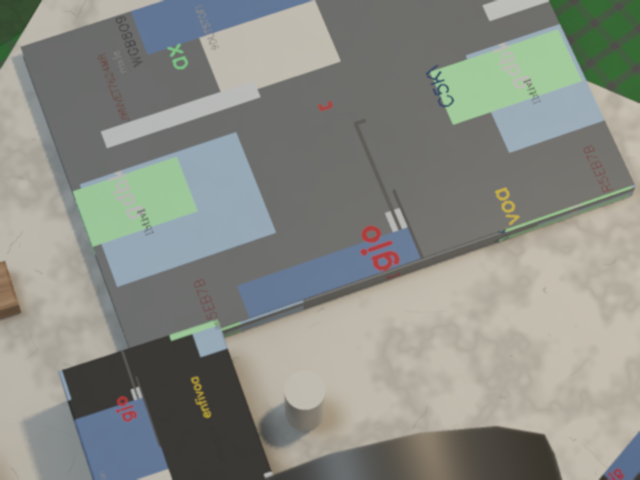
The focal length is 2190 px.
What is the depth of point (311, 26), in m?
1.009
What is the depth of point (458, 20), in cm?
101.1
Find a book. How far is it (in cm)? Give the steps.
Pixel: (312, 146)
Edges: (77, 207), (565, 37)
Apparent size = √((565 - 77)² + (207 - 37)²) = 517 px
True size ≈ 23.7 cm
Depth = focal length · true size / apparent size = 2190 · 23.7 / 517 = 100.4 cm
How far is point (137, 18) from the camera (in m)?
1.009
